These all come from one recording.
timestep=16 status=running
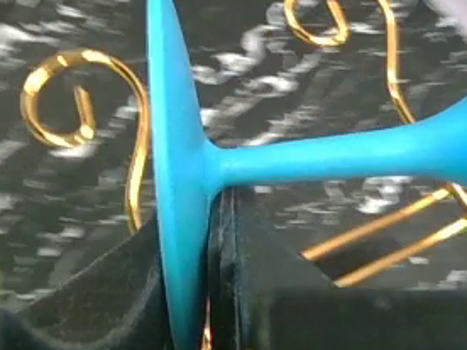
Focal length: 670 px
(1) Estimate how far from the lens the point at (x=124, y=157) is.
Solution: 55.1 centimetres.
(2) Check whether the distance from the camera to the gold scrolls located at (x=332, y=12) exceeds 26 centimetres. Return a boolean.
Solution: True
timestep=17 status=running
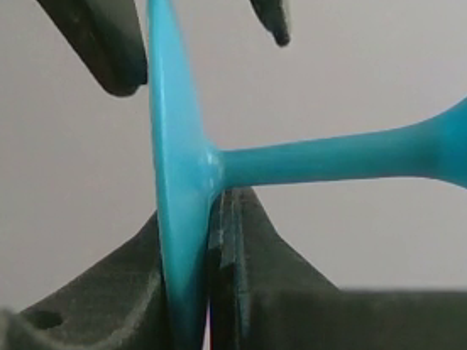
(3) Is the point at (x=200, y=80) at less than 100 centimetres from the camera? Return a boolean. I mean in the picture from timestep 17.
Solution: True
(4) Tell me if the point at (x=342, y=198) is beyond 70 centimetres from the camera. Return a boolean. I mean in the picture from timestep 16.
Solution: False
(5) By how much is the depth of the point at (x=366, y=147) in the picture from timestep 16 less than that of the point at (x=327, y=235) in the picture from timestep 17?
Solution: 47.6 centimetres.
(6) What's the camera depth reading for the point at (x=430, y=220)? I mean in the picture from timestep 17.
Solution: 59.9 centimetres.
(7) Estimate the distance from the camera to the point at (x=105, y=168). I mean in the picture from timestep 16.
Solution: 54.7 centimetres.
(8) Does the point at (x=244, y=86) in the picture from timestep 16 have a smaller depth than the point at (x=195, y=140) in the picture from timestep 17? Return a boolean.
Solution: False
